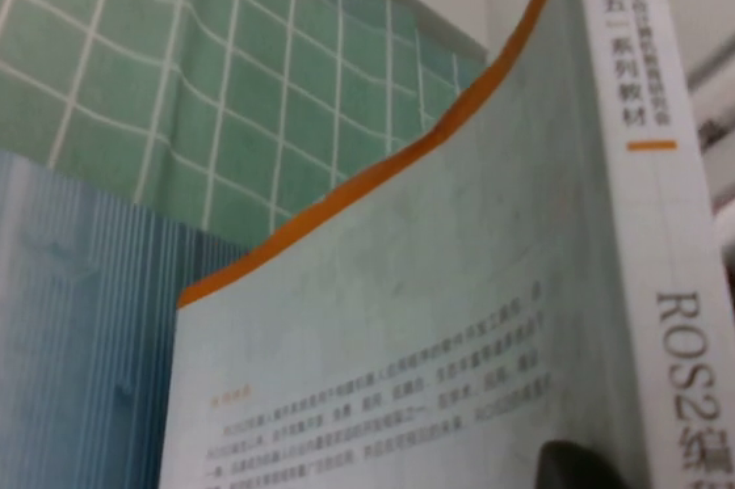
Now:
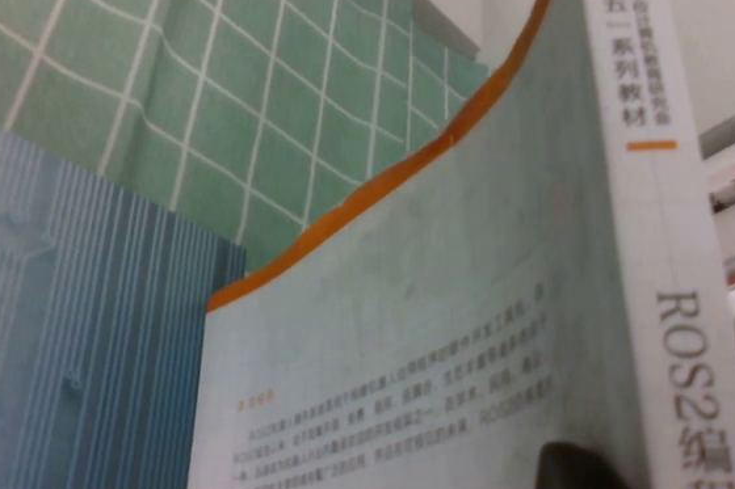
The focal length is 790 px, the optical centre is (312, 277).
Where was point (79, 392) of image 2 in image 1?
[130, 398]
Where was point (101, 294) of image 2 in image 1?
[143, 309]
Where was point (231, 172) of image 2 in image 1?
[256, 193]
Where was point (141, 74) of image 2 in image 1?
[163, 110]
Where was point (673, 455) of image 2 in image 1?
moved
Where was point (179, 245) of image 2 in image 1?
[210, 261]
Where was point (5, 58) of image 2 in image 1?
[41, 108]
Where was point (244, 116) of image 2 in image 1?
[264, 140]
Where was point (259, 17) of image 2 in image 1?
[269, 47]
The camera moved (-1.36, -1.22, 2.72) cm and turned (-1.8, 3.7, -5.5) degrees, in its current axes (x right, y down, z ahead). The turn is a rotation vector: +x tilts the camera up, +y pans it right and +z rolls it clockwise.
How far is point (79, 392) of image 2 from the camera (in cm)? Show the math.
Same point in image 1: (130, 398)
Lens distortion: small
Without the rotation = (130, 398) rotated by (1.8, -3.7, 5.5) degrees = (67, 354)
Disparity in y = 354 - 392 = -38 px
Pixels from centre = 354 - 277 = 77 px
Depth = (focal length * move down - pixels from centre * move ahead) / disparity = (790 * (-1.22) - 77 * 2.72) / (-38) = (-963.8 - 209.44) / (-38) = -1173.24 / (-38) = 30.9 cm
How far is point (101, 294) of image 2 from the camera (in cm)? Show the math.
Same point in image 1: (143, 309)
Lens distortion: small
Without the rotation = (143, 309) rotated by (1.8, -3.7, 5.5) degrees = (88, 265)
Disparity in y = 265 - 294 = -29 px
Pixels from centre = 265 - 277 = -12 px
Depth = (focal length * move down - pixels from centre * move ahead) / disparity = (790 * (-1.22) - (-12) * 2.72) / (-29) = (-963.8 - (-32.64)) / (-29) = -931.16 / (-29) = 32.1 cm
